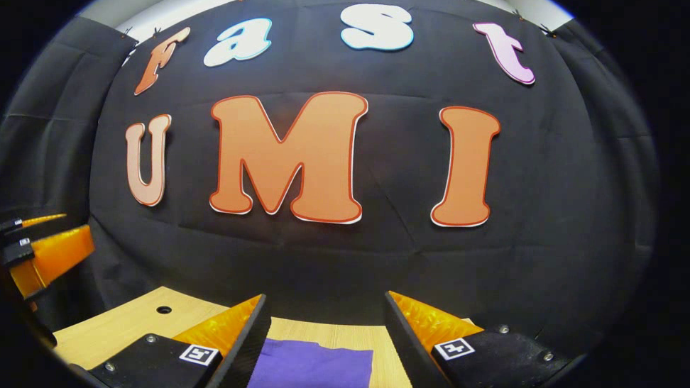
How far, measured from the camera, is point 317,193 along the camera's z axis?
1.509 feet

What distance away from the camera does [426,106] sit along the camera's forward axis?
423 mm

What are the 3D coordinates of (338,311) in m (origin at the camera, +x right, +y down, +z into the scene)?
(-0.010, 0.363, 0.551)

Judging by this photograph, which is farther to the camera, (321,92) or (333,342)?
(333,342)

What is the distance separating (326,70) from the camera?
423 millimetres

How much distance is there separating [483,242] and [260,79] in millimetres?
682

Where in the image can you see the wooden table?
(133,328)

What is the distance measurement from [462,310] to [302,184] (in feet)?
2.038

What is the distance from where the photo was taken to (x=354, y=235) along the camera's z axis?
482mm

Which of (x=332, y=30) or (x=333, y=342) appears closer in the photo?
(x=332, y=30)

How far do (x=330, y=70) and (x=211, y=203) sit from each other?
44.2cm

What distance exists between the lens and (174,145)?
458 millimetres

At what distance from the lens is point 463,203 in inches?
17.97

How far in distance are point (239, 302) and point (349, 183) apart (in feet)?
1.703

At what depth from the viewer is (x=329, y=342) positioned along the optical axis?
0.482 meters

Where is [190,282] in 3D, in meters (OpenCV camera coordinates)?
(-0.481, 0.320, 0.548)

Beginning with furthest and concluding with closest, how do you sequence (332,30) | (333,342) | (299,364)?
(333,342)
(332,30)
(299,364)

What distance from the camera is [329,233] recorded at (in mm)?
483
